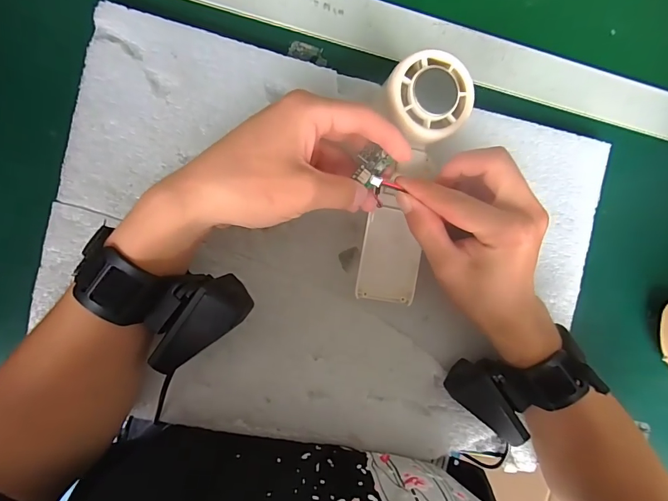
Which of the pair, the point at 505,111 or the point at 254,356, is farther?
the point at 505,111

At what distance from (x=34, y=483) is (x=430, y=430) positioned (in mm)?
263

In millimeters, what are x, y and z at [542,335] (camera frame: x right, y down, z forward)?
(140, 57, 264)

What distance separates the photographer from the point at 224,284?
232 millimetres

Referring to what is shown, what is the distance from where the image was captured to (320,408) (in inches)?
11.37

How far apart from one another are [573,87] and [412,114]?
0.592 ft

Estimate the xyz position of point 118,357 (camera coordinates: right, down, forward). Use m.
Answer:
(-0.128, 0.064, 0.229)

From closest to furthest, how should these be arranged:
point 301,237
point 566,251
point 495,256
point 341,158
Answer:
point 495,256 → point 341,158 → point 301,237 → point 566,251

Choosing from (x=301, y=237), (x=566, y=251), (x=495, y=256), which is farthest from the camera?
(x=566, y=251)

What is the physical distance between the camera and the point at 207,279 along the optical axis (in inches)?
8.92

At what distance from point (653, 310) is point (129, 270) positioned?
0.414 meters

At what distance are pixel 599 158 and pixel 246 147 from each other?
292 mm

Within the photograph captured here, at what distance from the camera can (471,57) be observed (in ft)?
1.054

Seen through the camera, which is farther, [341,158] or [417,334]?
[417,334]

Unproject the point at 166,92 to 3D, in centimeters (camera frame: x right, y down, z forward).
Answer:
(-11.8, -11.1, 27.4)

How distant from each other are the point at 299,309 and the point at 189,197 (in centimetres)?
12.9

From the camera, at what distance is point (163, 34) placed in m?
0.272

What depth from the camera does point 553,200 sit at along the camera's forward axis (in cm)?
32.5

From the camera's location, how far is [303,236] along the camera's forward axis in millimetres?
295

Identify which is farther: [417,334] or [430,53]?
[417,334]

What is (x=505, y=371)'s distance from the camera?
0.285m

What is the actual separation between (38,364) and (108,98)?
17.8cm

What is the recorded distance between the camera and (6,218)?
0.903 ft
